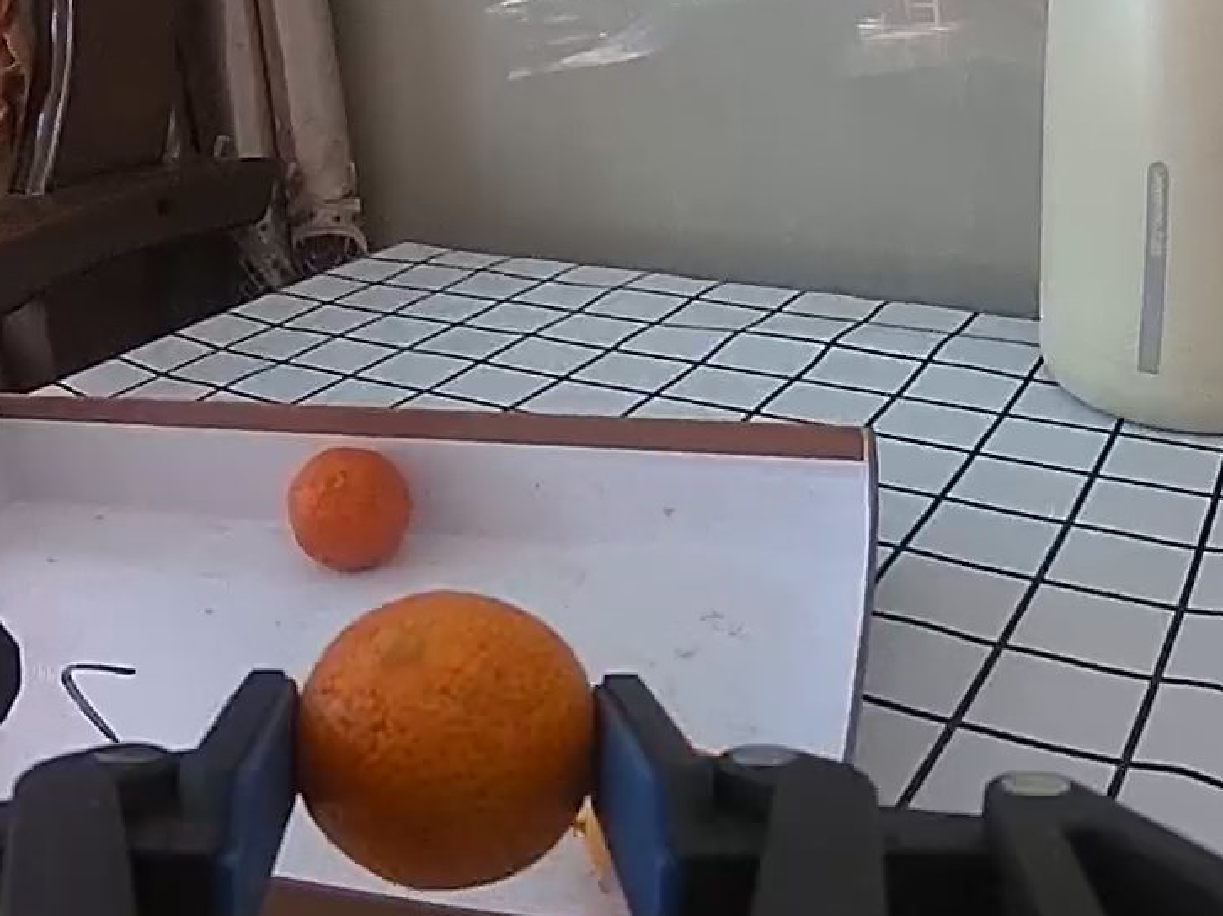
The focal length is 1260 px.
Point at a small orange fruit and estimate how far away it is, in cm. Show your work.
Location: (351, 504)
Opposite edges: (328, 566), (368, 448)
Size in the image = √((368 − 328)² + (566 − 448)²) = 125 px
Actual size ≈ 4.0 cm
Distance = focal length × actual size ÷ size in the image = 1260 × 4.0 ÷ 125 = 40.3 cm
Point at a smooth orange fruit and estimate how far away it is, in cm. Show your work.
Location: (443, 716)
Opposite edges: (445, 591), (445, 888)
Size in the image = 888 − 591 = 297 px
Actual size ≈ 3.2 cm
Distance = focal length × actual size ÷ size in the image = 1260 × 3.2 ÷ 297 = 13.6 cm
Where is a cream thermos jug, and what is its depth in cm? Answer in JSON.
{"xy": [1193, 184], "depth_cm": 39.0}
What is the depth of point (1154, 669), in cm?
30.1
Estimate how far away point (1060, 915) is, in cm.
6.8
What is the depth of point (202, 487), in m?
0.448
